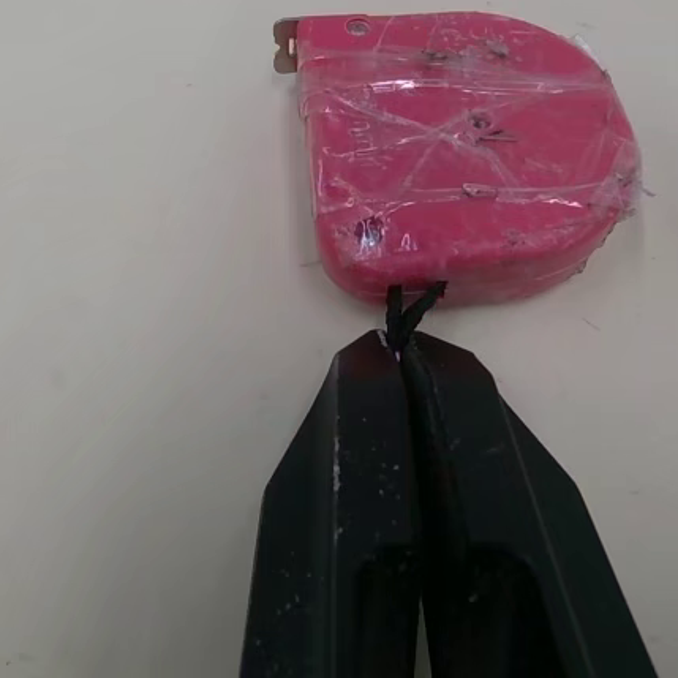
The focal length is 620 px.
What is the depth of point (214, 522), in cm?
8.8
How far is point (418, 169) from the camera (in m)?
0.103
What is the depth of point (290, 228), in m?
0.112
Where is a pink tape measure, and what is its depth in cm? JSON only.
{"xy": [468, 155], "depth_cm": 10.5}
